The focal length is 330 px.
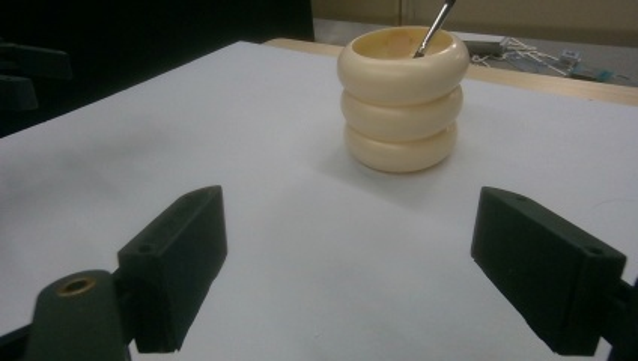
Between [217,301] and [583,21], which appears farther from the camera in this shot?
[583,21]

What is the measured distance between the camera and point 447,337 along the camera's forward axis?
0.180 metres

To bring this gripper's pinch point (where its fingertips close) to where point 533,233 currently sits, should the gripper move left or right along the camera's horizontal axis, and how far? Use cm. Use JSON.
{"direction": "right", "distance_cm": 4.1}

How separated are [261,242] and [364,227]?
8.0cm

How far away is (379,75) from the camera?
0.773ft

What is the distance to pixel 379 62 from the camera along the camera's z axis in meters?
0.236

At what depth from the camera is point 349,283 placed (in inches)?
8.43

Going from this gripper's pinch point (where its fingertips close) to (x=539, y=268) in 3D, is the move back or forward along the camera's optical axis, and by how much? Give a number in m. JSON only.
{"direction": "back", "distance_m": 0.038}

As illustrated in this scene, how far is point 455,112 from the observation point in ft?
0.850

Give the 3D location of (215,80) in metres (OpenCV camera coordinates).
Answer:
(-0.161, -0.156, 0.511)

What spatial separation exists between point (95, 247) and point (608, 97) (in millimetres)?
558

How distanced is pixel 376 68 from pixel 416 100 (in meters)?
0.037

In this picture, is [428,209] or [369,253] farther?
[428,209]

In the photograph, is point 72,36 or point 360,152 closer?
point 360,152

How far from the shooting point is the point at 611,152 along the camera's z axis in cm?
27.7

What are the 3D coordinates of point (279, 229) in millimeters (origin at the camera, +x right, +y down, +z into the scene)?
(-31, 39, 259)

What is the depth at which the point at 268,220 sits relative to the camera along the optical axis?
26.7 cm

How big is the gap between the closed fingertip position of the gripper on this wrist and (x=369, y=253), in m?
0.129

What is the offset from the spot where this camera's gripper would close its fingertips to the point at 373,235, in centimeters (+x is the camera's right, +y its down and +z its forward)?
(3.2, 3.4, 12.9)

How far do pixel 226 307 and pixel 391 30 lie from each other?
0.859ft

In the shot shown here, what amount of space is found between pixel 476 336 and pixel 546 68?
2.025m

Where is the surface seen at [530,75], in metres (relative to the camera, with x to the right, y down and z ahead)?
(0.290, -0.143, 0.444)

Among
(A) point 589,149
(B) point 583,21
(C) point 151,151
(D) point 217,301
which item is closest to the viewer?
(D) point 217,301

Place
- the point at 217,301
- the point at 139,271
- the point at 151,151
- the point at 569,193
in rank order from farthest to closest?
the point at 151,151 → the point at 569,193 → the point at 217,301 → the point at 139,271

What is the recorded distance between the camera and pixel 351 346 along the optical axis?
18.3 cm

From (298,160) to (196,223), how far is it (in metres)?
0.250

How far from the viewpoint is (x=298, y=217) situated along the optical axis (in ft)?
0.872
